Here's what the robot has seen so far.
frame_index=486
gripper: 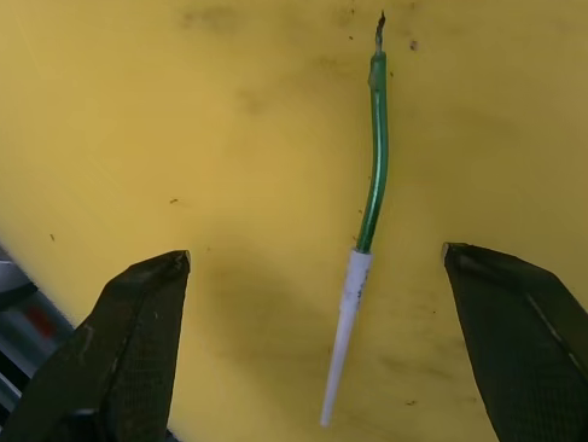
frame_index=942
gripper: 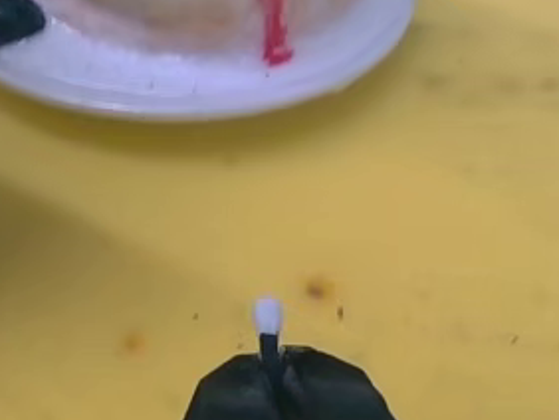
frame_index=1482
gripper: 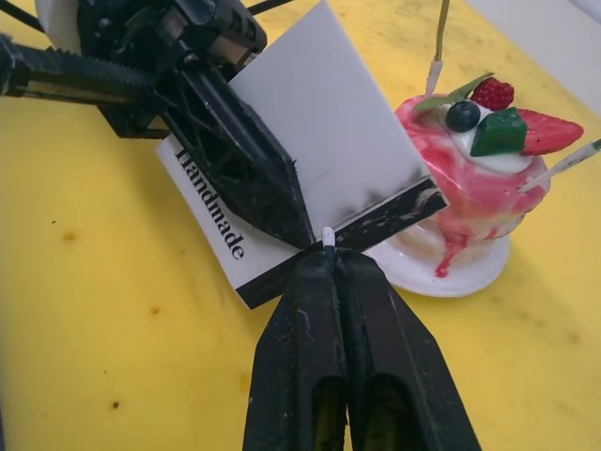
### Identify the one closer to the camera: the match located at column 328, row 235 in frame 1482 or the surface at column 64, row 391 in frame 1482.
the match located at column 328, row 235 in frame 1482

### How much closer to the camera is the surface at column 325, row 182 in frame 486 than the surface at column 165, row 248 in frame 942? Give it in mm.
46 mm

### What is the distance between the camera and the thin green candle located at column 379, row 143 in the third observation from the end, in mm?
99 mm

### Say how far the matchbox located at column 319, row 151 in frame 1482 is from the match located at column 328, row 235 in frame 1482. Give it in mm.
29 mm

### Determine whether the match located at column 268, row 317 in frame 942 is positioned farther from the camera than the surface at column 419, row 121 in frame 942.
nope

